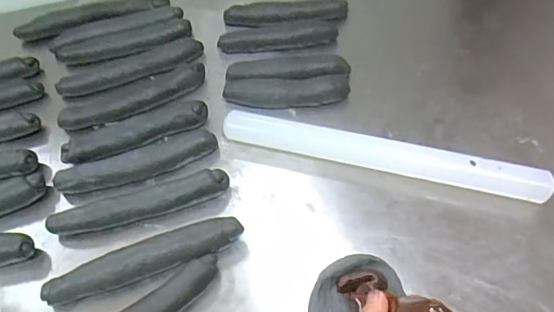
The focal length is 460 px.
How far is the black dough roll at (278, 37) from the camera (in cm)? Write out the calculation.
Edge pixels: (217, 44), (338, 30)
Physical size ≈ 15.1 cm
Size in pixels = √((338 − 217)² + (44 − 30)²) = 122 px
Depth = focal length × physical size / size in pixels = 460 × 15.1 / 122 = 56.9 cm
